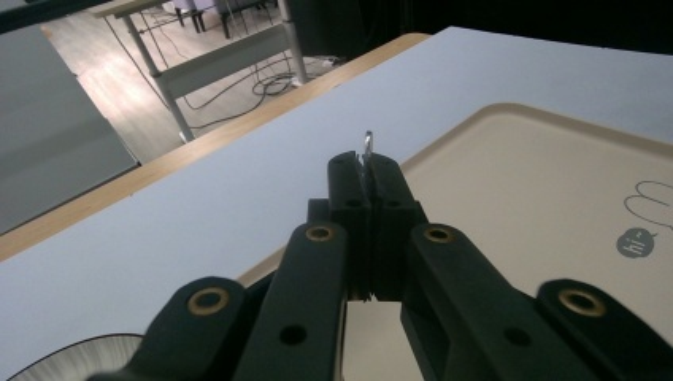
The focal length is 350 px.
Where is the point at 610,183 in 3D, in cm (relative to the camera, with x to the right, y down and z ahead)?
(23.0, -0.6, 28.8)

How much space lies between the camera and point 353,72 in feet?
2.093

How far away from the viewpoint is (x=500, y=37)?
0.567 meters

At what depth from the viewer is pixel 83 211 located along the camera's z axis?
0.442 metres

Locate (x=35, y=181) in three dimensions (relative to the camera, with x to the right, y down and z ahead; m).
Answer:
(-1.259, -0.038, 1.429)

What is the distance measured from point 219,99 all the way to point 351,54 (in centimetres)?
93.9

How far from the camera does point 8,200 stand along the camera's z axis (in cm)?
140.2

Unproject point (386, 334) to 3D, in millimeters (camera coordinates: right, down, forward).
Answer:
(33, 94, 226)

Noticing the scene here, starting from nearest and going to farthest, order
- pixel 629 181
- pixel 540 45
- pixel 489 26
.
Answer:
pixel 629 181
pixel 540 45
pixel 489 26

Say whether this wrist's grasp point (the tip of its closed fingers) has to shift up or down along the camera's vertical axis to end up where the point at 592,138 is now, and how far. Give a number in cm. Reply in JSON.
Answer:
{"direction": "up", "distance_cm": 4.6}

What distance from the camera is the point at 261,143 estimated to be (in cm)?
44.5

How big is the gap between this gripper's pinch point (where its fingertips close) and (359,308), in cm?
16.2

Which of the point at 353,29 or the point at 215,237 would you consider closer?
the point at 215,237

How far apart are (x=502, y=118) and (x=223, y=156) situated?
0.337 metres

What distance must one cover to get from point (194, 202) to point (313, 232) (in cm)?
33.3

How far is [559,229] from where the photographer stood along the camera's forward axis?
0.860 feet

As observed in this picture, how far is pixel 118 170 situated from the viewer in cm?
161.0

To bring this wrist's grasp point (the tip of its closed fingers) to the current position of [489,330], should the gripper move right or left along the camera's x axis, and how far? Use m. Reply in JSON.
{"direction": "right", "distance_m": 0.019}

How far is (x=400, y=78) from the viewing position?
20.28 inches

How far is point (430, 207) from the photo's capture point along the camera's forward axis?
0.303 m

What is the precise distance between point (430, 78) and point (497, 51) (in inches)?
4.96

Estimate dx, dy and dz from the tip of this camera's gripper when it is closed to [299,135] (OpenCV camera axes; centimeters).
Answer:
(-5.3, -6.6, 33.6)

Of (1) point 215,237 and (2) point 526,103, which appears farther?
(2) point 526,103

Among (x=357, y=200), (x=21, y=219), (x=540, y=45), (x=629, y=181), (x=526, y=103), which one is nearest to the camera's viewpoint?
(x=357, y=200)

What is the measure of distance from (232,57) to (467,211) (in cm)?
176.8

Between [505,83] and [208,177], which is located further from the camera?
[505,83]

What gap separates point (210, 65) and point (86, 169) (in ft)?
2.444
